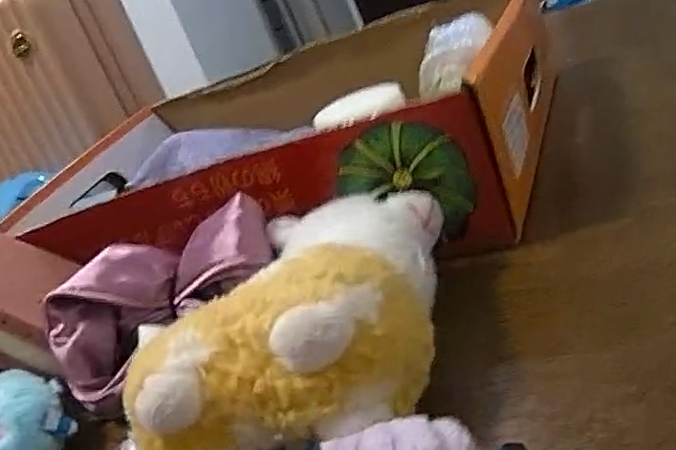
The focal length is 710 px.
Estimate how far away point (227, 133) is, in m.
0.502
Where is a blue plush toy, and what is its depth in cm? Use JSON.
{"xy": [1, 438], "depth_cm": 24.1}
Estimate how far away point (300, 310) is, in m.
0.186
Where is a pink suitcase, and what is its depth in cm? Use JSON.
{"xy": [43, 67], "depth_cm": 58.8}
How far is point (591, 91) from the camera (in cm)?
40.4
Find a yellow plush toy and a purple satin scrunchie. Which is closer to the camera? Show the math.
Yellow plush toy: pixel (319, 347), depth ≈ 18.5 cm
Purple satin scrunchie: pixel (128, 287), depth ≈ 27.9 cm
Comparison: 18.5 < 27.9
Closer: yellow plush toy
